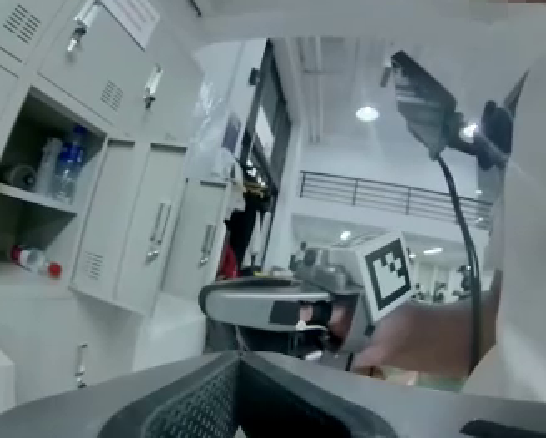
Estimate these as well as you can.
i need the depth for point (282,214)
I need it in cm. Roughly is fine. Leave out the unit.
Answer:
545
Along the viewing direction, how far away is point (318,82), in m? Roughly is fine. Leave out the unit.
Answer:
4.89
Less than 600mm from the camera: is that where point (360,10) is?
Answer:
no
